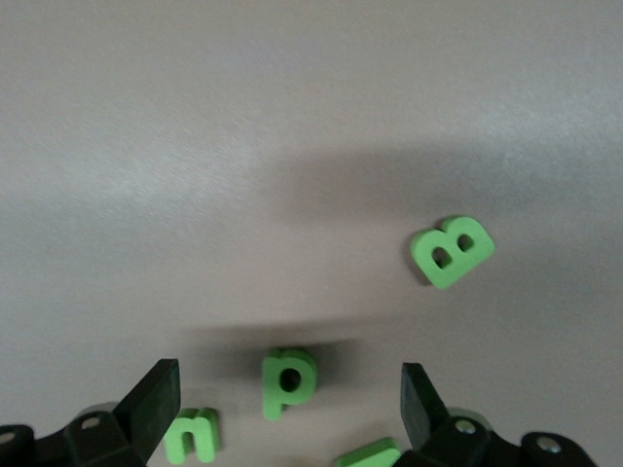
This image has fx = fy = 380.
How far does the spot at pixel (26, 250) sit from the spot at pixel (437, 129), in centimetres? 19.5 cm.
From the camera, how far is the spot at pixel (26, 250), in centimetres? 17.4 cm.
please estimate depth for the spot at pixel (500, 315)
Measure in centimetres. 17.6 cm.
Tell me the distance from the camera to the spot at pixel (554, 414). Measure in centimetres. 18.3 cm.
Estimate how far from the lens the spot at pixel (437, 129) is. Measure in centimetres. 16.4 cm.
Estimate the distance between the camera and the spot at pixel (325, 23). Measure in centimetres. 15.8 cm.
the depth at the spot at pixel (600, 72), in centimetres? 15.9 cm.
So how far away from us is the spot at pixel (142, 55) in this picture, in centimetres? 16.1 cm.
